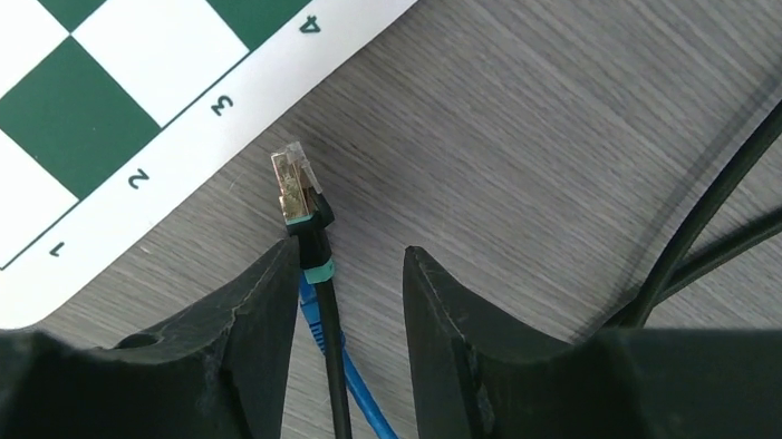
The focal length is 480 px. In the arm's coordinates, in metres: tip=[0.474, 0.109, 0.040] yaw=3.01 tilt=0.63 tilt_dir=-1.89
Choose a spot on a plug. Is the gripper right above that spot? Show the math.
Plug: at (295, 186)
Going straight down, the gripper lands at: (339, 226)
Offset right in the image ~ -0.016 m
Offset up in the image ~ 0.018 m
Image right, in the arm's axes = (cos(yaw), sin(yaw)) = (cos(3.01), sin(3.01)) = (-0.991, 0.131)
Image up, in the arm's axes = (-sin(yaw), cos(yaw)) = (-0.131, -0.991)
Move = offset right * image right + offset up * image up = -0.016 * (-0.991, 0.131) + 0.018 * (-0.131, -0.991) = (0.013, -0.020) m
Goal = tip + move = (0.474, 0.109) + (0.013, -0.020) = (0.487, 0.089) m
Length of the move = sqrt(0.013**2 + (-0.020)**2) = 0.024 m
Lined up (within 0.02 m)? 0.024 >= 0.02, so no
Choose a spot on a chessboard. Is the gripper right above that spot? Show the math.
Chessboard: at (48, 61)
Going straight down, the gripper lands at: (339, 226)
Offset right in the image ~ -0.088 m
Offset up in the image ~ 0.057 m
Image right, in the arm's axes = (cos(yaw), sin(yaw)) = (cos(3.01), sin(3.01)) = (-0.991, 0.131)
Image up, in the arm's axes = (-sin(yaw), cos(yaw)) = (-0.131, -0.991)
Move = offset right * image right + offset up * image up = -0.088 * (-0.991, 0.131) + 0.057 * (-0.131, -0.991) = (0.080, -0.068) m
Goal = tip + move = (0.474, 0.109) + (0.080, -0.068) = (0.554, 0.041) m
Length of the move = sqrt(0.080**2 + (-0.068)**2) = 0.105 m
Lined up (within 0.02 m)? 0.105 >= 0.02, so no
